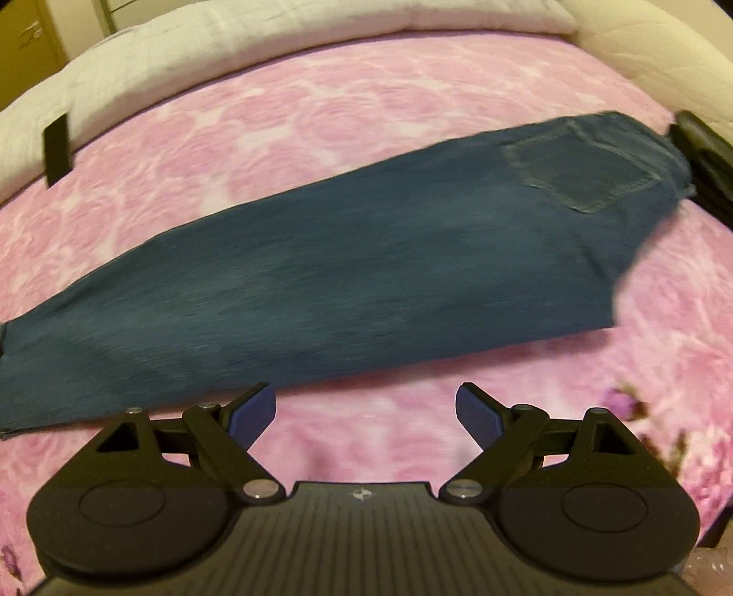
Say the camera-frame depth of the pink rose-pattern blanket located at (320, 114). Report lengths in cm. 38.8 centimetres.
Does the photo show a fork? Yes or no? No.
